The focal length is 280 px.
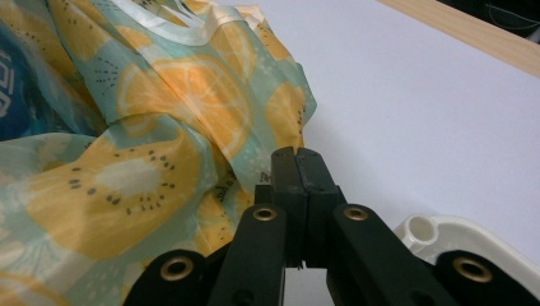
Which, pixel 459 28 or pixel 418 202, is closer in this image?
pixel 418 202

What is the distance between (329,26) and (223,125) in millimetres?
239

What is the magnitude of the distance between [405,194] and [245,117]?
13.7 centimetres

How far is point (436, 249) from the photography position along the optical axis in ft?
0.49

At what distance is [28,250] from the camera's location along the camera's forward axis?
6.4 cm

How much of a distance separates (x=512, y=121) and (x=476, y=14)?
5.316 ft

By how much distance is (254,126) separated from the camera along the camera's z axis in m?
0.12

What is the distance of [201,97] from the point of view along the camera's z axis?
0.12 metres

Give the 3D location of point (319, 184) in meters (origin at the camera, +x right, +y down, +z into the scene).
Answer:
(0.015, 0.009, 0.082)

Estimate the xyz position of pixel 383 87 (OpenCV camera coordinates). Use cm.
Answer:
(10.3, -5.9, 24.8)

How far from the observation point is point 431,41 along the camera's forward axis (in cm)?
28.2

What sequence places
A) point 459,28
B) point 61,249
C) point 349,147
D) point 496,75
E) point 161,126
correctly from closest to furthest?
point 61,249, point 161,126, point 349,147, point 496,75, point 459,28

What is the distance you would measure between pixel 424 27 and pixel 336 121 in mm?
170

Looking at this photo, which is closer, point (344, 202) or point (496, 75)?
point (344, 202)

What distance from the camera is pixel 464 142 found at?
0.705 ft

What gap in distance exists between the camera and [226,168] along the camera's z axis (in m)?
0.12

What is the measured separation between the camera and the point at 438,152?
21.1 centimetres

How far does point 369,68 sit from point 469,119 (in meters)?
0.09

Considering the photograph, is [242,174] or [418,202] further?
[418,202]

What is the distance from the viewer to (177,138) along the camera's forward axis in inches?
3.77

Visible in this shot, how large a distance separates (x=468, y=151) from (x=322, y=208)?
0.630 feet

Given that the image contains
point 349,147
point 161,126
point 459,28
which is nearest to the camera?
point 161,126

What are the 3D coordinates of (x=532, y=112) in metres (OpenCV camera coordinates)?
(0.220, -0.033, 0.230)
